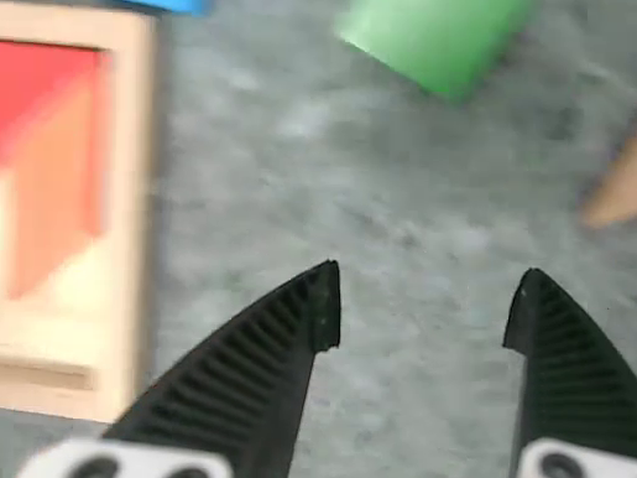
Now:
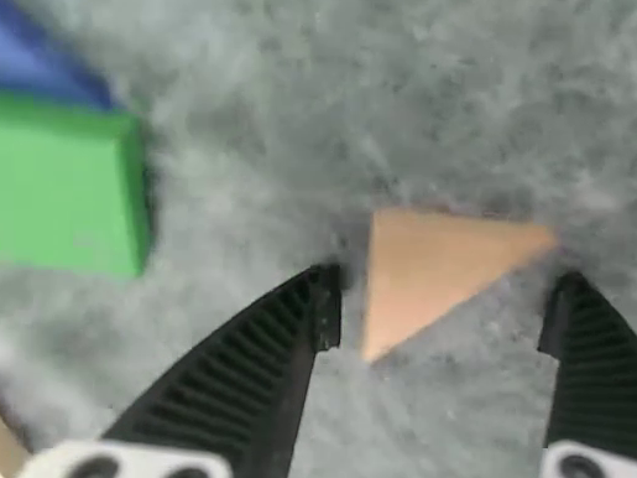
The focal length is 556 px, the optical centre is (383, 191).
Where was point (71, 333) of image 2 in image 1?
[342, 137]
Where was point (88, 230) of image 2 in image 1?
[437, 39]
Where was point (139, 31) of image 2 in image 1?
out of view
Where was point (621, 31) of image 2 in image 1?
out of view
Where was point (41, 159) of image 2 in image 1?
out of view
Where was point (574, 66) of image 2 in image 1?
out of view
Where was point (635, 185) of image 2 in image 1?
out of view
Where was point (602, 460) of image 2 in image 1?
on the gripper
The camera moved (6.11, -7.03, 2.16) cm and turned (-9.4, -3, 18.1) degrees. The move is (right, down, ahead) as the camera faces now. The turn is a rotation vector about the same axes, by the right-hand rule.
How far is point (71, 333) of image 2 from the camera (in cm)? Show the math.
Match in image 1: (342, 137)
Lens distortion: small
Without the rotation = (342, 137) rotated by (9.4, 3, -18.1) degrees = (340, 56)
Shift in y = 56 - 333 = -277 px
Pixels from centre = 56 - 191 = -135 px
Depth = (focal length * move down - pixels from centre * move ahead) / shift = (556 * (-7.03) - (-135) * 2.16) / (-277) = (-3908.68 - (-291.6)) / (-277) = -3617.08 / (-277) = 13.1 cm
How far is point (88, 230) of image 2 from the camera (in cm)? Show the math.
Match in image 1: (437, 39)
Lens distortion: small
Without the rotation = (437, 39) rotated by (9.4, 3, -18.1) degrees = (402, -79)
Shift in x = 402 - 88 = 314 px
Pixels from centre = 402 - 383 = 19 px
Depth = (focal length * move right - pixels from centre * move ahead) / shift = (556 * 6.11 - 19 * 2.16) / 314 = (3397.16 - 41.04) / 314 = 3356.12 / 314 = 10.7 cm
